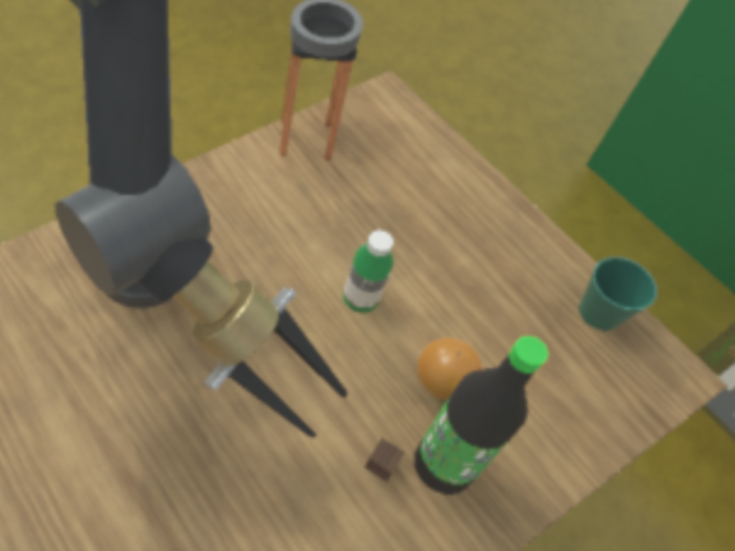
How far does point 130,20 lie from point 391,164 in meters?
0.687

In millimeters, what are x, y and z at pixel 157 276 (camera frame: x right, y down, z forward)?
(-192, 1, 703)

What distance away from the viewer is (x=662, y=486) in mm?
2082

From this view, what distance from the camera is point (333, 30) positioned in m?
1.109

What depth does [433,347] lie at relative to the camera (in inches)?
40.62

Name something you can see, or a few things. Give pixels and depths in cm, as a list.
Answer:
- cup [619,288]: 118.4 cm
- bottle [369,274]: 103.4 cm

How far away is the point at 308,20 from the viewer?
1112 mm

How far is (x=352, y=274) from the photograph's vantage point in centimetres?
106.1

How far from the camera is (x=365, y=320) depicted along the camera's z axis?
3.632 feet

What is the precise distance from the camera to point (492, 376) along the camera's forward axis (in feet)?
2.691

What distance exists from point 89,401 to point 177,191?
1.315 ft

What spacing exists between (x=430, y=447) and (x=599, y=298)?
1.106 ft

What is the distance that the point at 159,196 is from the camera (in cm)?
68.2

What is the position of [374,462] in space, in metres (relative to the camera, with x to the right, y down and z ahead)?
(0.006, 0.222, 0.962)
